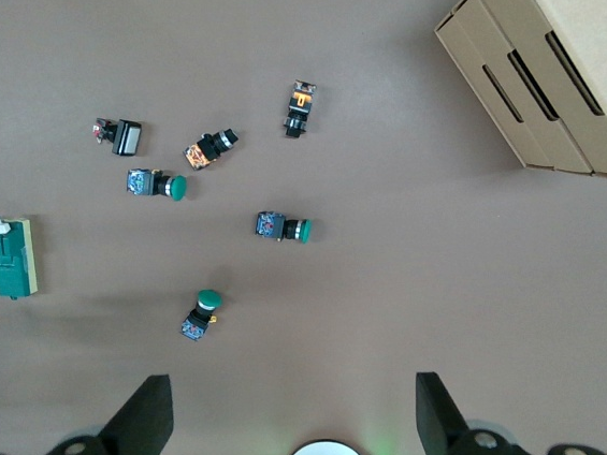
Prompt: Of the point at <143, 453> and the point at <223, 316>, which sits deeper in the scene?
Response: The point at <223, 316>

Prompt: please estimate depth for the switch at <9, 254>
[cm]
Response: Approximately 63.9 centimeters

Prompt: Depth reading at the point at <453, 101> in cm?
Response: Approximately 59.1 centimeters

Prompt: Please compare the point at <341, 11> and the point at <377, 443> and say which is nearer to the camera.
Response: The point at <341, 11>

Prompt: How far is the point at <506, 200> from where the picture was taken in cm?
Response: Approximately 61.5 centimeters

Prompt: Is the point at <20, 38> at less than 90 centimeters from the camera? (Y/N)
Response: Y

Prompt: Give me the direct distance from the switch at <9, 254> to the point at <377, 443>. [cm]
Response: Approximately 66.8 centimeters

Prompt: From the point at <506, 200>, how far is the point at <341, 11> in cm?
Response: Approximately 36.7 centimeters

